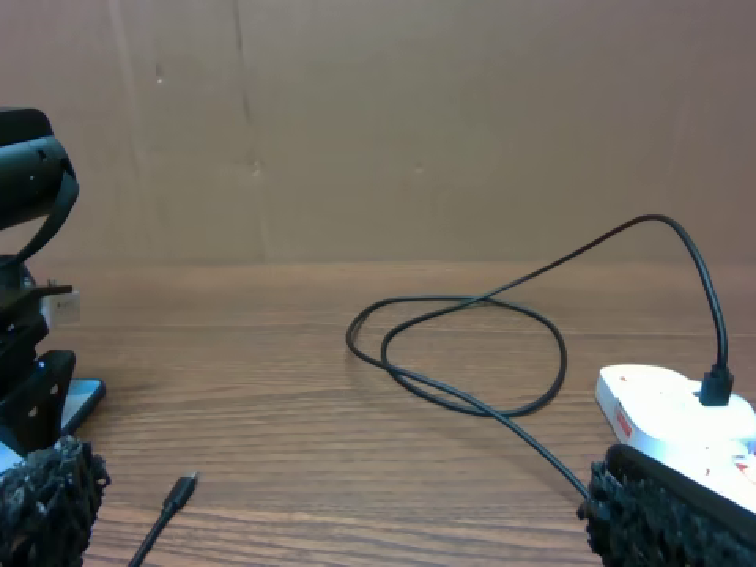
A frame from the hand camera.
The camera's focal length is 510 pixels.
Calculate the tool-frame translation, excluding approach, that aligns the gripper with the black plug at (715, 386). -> Right 20.5 centimetres, down 10.3 centimetres.
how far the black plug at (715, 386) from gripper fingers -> 28.4 centimetres.
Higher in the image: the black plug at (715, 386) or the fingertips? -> The black plug at (715, 386).
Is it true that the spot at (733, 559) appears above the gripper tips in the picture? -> No.
